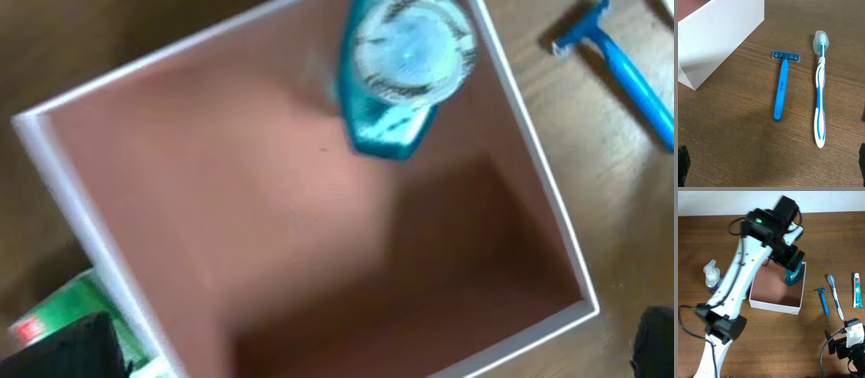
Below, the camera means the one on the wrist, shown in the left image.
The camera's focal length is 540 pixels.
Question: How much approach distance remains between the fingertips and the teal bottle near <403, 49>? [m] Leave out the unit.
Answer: 0.068

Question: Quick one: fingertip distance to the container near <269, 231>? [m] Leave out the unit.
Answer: 0.240

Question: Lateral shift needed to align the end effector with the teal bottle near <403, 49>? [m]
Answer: right: 0.005

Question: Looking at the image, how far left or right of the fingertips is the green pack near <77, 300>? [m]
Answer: left: 0.170

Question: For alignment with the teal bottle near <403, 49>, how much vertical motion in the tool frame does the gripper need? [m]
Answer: up: 0.033

